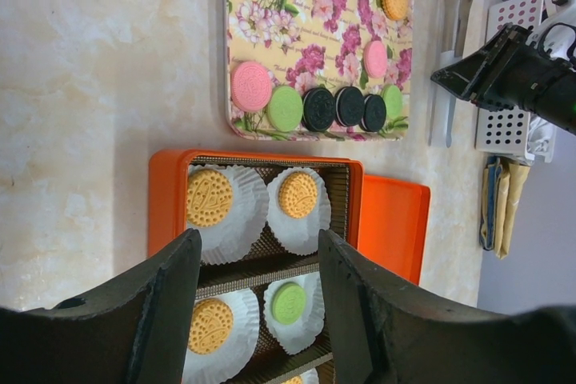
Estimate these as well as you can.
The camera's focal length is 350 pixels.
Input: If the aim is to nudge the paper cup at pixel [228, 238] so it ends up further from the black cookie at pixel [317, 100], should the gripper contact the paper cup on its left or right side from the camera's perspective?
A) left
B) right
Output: B
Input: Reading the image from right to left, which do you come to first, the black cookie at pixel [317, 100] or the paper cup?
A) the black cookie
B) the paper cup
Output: A
